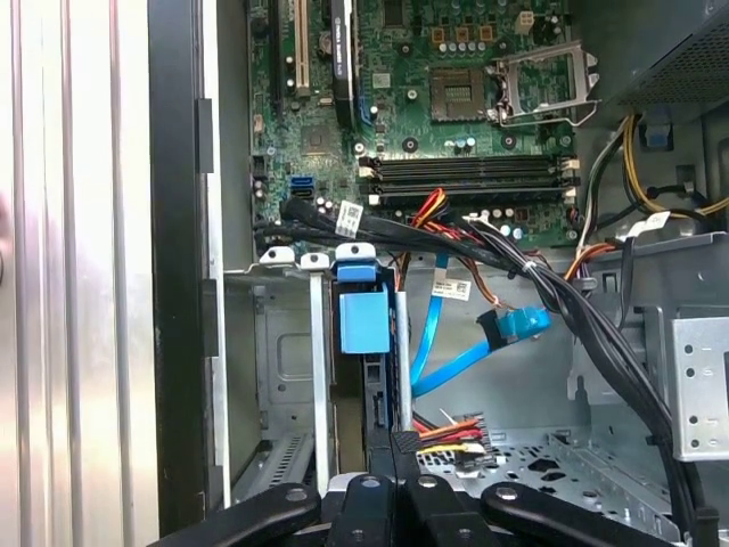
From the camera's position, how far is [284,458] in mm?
294

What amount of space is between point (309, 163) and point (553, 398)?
0.261 metres

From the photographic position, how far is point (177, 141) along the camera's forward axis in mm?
182

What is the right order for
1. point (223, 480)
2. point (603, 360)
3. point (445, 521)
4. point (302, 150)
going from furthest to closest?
1. point (302, 150)
2. point (603, 360)
3. point (223, 480)
4. point (445, 521)

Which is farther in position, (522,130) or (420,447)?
(522,130)

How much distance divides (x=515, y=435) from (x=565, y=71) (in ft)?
0.913

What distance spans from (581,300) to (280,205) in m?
0.197

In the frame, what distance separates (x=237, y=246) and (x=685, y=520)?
0.281m

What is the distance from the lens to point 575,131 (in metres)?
0.353

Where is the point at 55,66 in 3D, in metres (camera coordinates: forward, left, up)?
(0.363, 0.249, 0.172)

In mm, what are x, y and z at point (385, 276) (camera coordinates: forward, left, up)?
(205, -11, 1)

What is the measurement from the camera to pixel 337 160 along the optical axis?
13.41 inches

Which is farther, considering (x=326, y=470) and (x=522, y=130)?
(x=522, y=130)

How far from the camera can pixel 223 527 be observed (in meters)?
0.092

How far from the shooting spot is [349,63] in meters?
0.274

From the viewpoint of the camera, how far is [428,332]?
29.3 cm

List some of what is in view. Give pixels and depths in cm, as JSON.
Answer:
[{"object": "blue-framed grey disk", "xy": [362, 323], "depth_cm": 19.6}]

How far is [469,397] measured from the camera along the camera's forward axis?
0.351m
